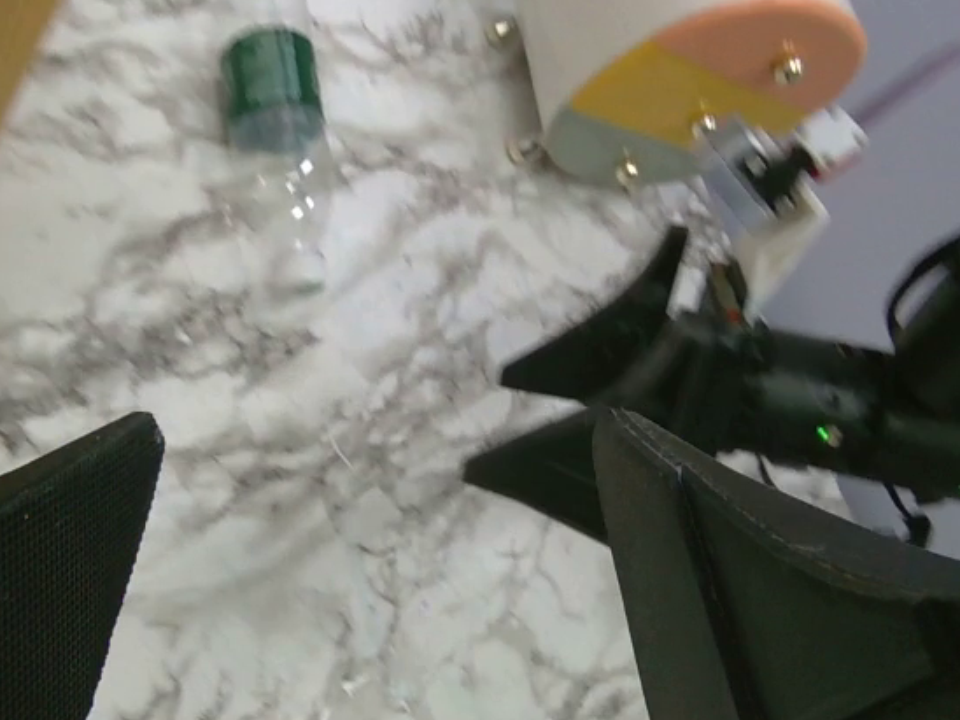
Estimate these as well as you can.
How far must the end effector move forward until its tips are level with the bottle @ (267, 60)?
Options: 0.235 m | 0.518 m | 0.768 m | 0.349 m
Answer:
0.349 m
To center the gripper on the bottle @ (267, 60), go left or right?
Options: left | right
Answer:
left
